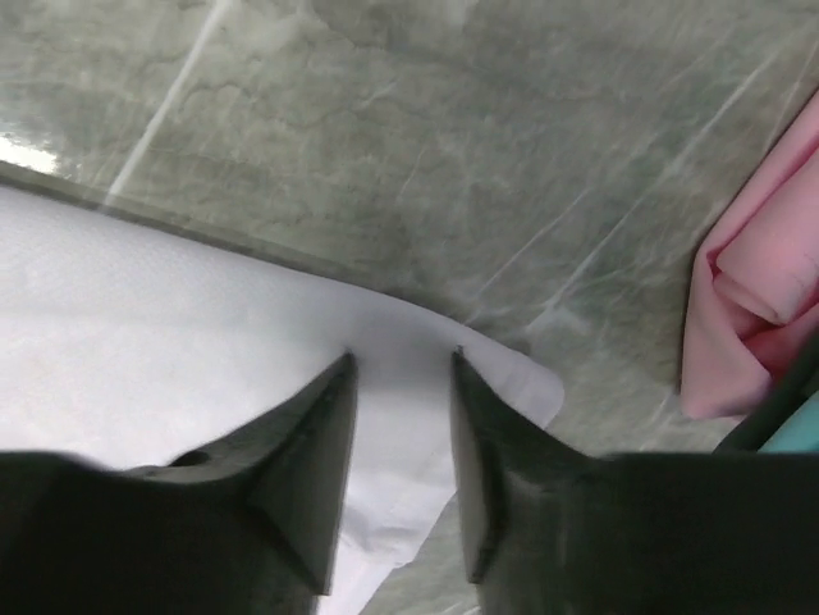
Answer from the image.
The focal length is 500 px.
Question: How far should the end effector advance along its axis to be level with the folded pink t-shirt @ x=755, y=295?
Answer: 15 mm.

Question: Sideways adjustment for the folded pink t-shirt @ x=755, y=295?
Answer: 103 mm right.

